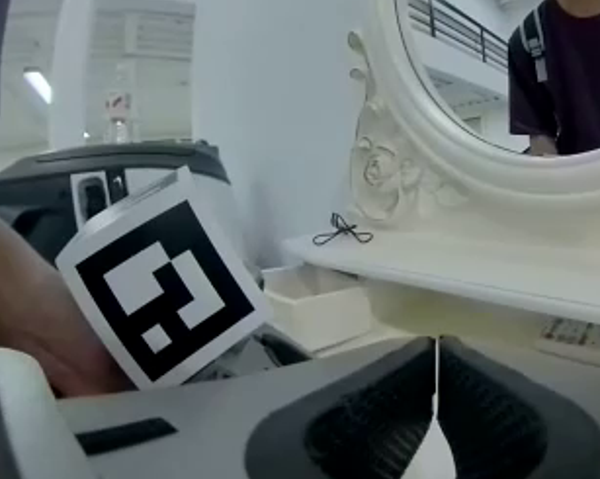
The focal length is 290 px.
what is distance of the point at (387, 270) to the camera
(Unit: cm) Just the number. 26.9
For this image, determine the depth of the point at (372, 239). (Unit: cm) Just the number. 40.4
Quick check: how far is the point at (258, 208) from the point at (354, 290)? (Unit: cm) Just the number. 82.5
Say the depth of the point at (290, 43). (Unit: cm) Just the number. 78.6
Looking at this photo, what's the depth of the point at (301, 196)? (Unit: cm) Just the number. 79.0
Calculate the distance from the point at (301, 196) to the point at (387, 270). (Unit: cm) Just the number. 54.5
